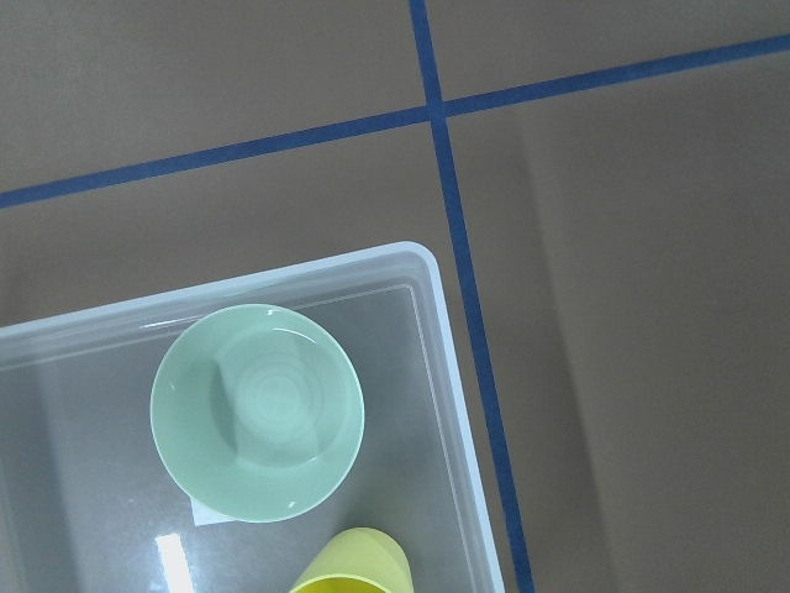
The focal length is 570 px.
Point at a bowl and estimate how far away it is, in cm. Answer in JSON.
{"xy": [259, 407], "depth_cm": 35.7}
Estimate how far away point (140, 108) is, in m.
0.365
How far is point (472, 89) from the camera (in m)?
0.354
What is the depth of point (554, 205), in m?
0.351
